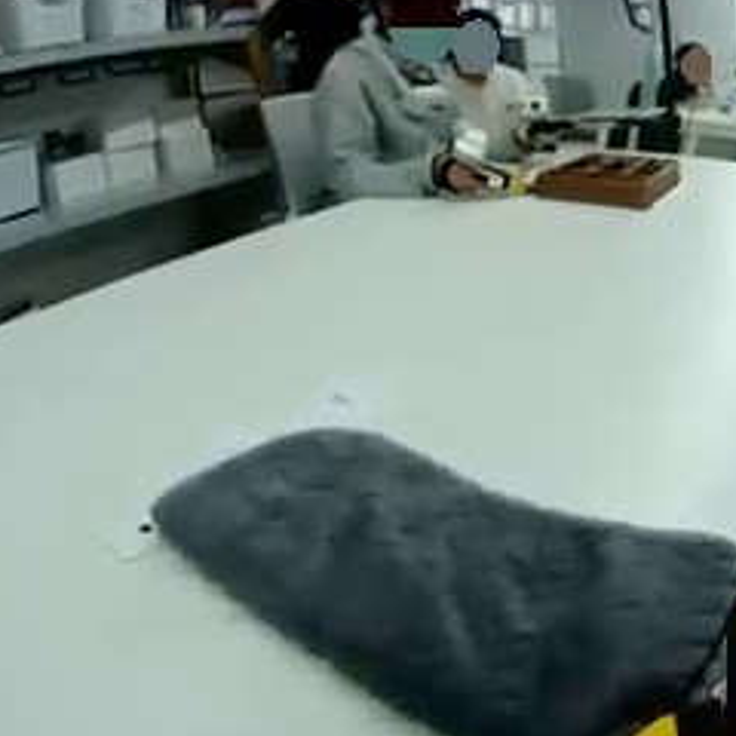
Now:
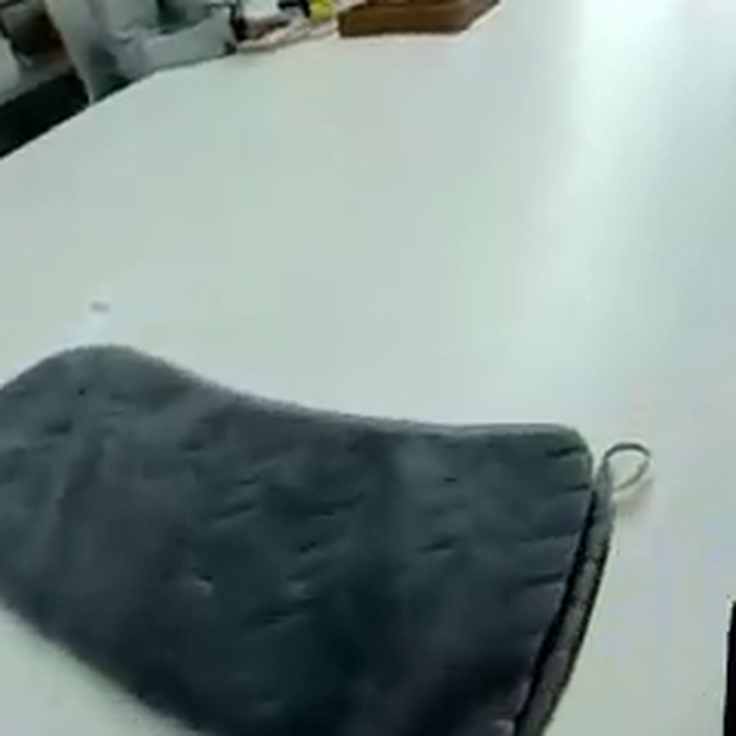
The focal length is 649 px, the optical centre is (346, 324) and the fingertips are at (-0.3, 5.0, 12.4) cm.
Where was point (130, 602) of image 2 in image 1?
[393, 623]
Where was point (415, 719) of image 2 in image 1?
[593, 727]
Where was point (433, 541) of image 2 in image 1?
[624, 604]
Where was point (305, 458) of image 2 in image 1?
[534, 539]
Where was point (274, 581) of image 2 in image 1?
[508, 620]
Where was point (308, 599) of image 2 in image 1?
[533, 634]
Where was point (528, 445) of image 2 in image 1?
[702, 549]
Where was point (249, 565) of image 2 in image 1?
[490, 608]
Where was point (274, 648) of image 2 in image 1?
[507, 667]
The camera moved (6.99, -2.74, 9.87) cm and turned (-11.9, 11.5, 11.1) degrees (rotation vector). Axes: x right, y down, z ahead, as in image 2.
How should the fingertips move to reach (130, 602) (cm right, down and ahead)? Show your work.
Match in image 1: (393, 623)
Lens distortion: too large to triangulate
Depth ≈ 24.4 cm
Right of the camera ≈ -9.1 cm
Down from the camera ≈ 11.7 cm
From the fingertips = (right, down, depth) − fingertips = (-9.1, 11.7, 24.4) − (-0.3, 5.0, 12.4) = (-8.8, 6.7, 12.0) cm
Would closing now pinch that exact spot? no
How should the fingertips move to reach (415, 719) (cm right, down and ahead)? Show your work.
Match in image 1: (593, 727)
Lens distortion: too large to triangulate
Depth ≈ 18.2 cm
Right of the camera ≈ 2.3 cm
Down from the camera ≈ 12.8 cm
From the fingertips = (right, down, depth) − fingertips = (2.3, 12.8, 18.2) − (-0.3, 5.0, 12.4) = (2.6, 7.8, 5.8) cm
Would closing now pinch that exact spot? no
